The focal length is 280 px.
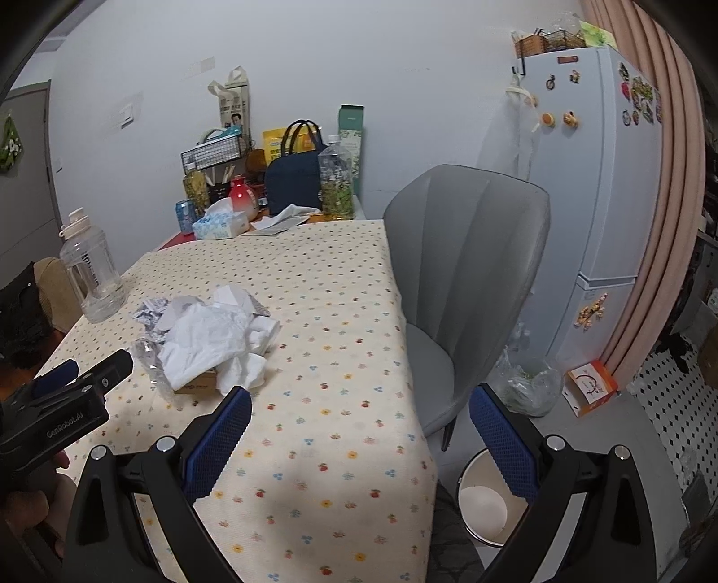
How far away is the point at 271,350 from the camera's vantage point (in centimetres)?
30.8

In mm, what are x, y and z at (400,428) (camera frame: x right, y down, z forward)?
(36, 105, 222)

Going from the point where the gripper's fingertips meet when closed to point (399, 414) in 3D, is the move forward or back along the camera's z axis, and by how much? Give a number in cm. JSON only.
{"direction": "forward", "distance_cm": 10.6}

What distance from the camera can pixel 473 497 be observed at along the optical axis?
56.0 cm

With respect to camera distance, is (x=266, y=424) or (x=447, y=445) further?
(x=447, y=445)

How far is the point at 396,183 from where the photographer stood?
1.049m

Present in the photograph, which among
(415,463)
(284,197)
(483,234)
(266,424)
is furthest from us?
(284,197)

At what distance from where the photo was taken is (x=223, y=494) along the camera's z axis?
0.542 feet

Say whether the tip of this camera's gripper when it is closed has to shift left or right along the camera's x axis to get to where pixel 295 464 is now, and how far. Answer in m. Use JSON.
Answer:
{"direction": "left", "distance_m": 0.052}

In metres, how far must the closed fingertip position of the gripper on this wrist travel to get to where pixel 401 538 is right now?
0.130

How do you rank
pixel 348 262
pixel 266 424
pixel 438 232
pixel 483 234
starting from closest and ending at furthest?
pixel 266 424 < pixel 348 262 < pixel 483 234 < pixel 438 232

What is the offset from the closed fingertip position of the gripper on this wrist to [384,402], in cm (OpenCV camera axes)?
(2.3, 5.2, 11.6)

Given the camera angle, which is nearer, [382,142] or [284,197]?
[284,197]

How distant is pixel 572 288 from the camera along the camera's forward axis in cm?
78.4

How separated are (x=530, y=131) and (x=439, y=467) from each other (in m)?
1.306

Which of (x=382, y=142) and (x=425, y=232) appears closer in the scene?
(x=425, y=232)

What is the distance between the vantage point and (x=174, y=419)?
22.1cm

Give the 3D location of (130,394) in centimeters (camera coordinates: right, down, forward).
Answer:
(-28.3, 10.8, 24.1)

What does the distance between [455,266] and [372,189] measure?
1.944 feet

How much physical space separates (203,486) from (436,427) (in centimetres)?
57.4

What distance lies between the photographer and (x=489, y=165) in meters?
0.971

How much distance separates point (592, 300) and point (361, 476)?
1047 mm

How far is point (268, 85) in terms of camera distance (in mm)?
770

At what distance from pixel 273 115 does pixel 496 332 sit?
1066mm

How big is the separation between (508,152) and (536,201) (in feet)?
2.463

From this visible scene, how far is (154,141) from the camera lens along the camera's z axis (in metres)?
0.800

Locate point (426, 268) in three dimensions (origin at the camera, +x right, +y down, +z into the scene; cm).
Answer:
(18.1, -10.4, 71.9)
